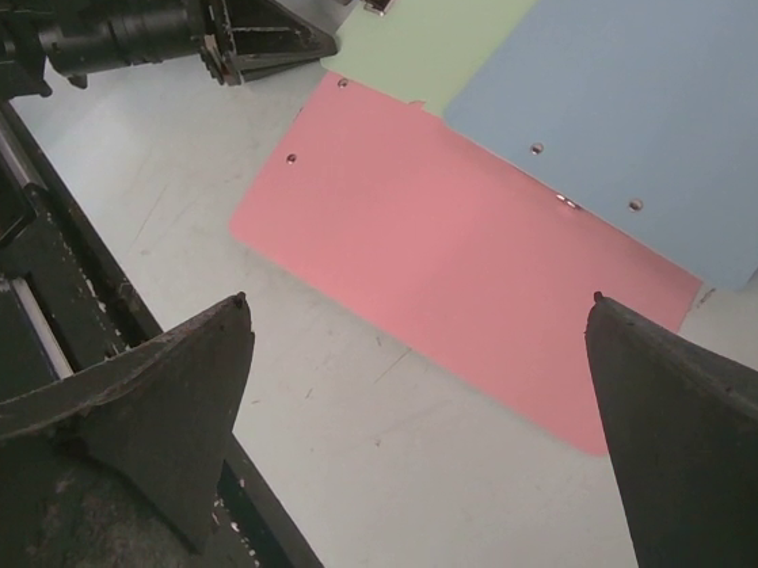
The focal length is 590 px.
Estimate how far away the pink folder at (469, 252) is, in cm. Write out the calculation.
Actual size ≈ 13.5 cm
Endpoints: (411, 346), (520, 172)
Size in pixels = sqrt((520 - 411)^2 + (346 - 172)^2) = 205 px
Distance from the camera = focal length * actual size / size in pixels = 590 * 13.5 / 205 = 38.9 cm
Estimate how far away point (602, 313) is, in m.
0.136
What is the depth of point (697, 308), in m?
0.329
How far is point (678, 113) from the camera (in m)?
0.365
